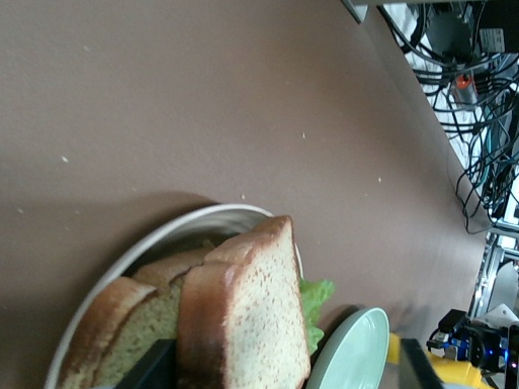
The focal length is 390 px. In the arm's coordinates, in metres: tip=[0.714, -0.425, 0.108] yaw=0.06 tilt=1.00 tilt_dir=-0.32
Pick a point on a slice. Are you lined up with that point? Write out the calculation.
Slice: pixel (244, 363)
Where the gripper would land if lowered vertically: (254, 330)
Gap right in the picture ≈ -0.012 m
Gap up in the picture ≈ -0.004 m
Picture right, in the arm's axes = (cos(yaw), sin(yaw)) = (cos(0.06), sin(0.06)) = (0.998, 0.060)
Picture up, in the arm's axes = (-sin(yaw), cos(yaw)) = (-0.060, 0.998)
Move = gap right × picture right + gap up × picture up = -0.012 × (0.998, 0.060) + (-0.004) × (-0.060, 0.998) = (-0.012, -0.005) m
Goal = tip + move = (0.714, -0.425) + (-0.012, -0.005) = (0.702, -0.430) m
Distance to move = √((-0.012)² + (-0.005)²) = 0.013 m
Lined up (within 0.02 m)? 0.013 < 0.02, so yes
